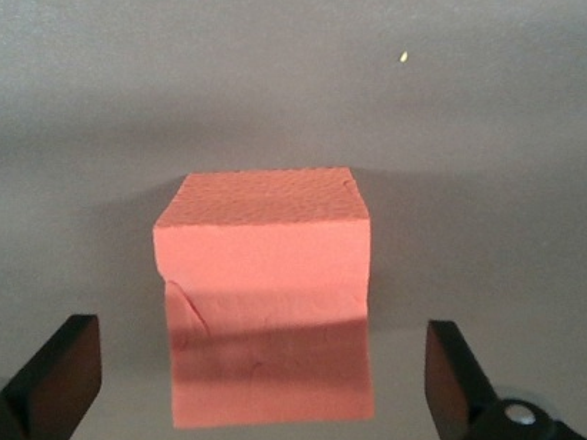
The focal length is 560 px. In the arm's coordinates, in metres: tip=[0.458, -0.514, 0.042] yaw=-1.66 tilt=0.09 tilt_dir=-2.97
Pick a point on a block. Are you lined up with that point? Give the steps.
Block: at (260, 250)
Going straight down, the gripper lands at: (264, 351)
Error right in the image ≈ 0.001 m
Error up in the image ≈ 0.036 m
Image right, in the arm's axes = (cos(yaw), sin(yaw)) = (cos(-1.66), sin(-1.66)) = (-0.089, -0.996)
Image up, in the arm's axes = (-sin(yaw), cos(yaw)) = (0.996, -0.089)
Move = error right × image right + error up × image up = 0.001 × (-0.089, -0.996) + 0.036 × (0.996, -0.089) = (0.036, -0.004) m
New position = tip + move = (0.458, -0.514) + (0.036, -0.004) = (0.494, -0.518) m
Length of the move = √(0.036² + (-0.004)²) = 0.036 m
Lined up (within 0.02 m)? 0.036 ≥ 0.02, so no
